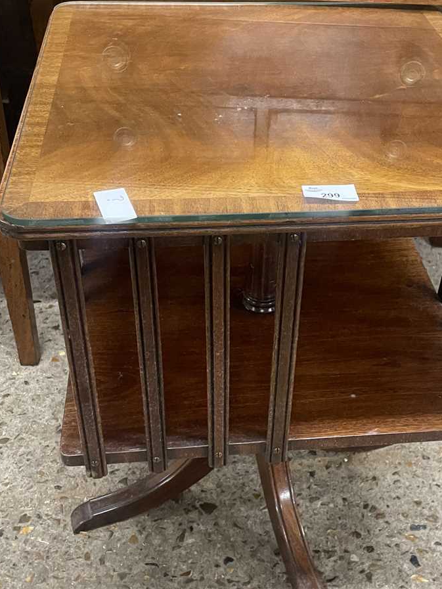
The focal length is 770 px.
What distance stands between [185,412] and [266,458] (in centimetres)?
11

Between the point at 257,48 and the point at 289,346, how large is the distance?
15.9 inches

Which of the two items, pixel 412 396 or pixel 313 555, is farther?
pixel 313 555

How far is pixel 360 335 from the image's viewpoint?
1.04 meters

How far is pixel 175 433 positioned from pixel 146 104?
0.38 metres

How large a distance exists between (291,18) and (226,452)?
604mm

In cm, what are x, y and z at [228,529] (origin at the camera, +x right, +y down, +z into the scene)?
(1, 38, 124)

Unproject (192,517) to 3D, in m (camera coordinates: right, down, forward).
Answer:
(-0.05, 0.36, 1.26)

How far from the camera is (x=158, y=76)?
92 cm

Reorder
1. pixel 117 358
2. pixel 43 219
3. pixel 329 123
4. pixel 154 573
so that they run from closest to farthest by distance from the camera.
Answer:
pixel 43 219 < pixel 329 123 < pixel 117 358 < pixel 154 573

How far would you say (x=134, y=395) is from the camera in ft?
3.15

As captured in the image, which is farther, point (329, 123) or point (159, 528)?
point (159, 528)

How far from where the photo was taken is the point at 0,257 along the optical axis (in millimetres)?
1423

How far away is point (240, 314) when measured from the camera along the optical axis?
1.09 metres

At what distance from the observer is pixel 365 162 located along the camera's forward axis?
0.78 meters

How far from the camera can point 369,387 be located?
3.15 ft

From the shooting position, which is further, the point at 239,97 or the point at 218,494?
the point at 218,494

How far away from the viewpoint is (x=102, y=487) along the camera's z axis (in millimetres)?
1320

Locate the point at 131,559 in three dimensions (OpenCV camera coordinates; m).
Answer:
(-0.14, 0.41, 1.20)

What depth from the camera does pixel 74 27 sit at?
1.04 meters

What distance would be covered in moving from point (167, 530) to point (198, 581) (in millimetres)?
104

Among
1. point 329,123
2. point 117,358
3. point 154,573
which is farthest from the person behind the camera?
point 154,573

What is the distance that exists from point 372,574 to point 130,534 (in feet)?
1.27
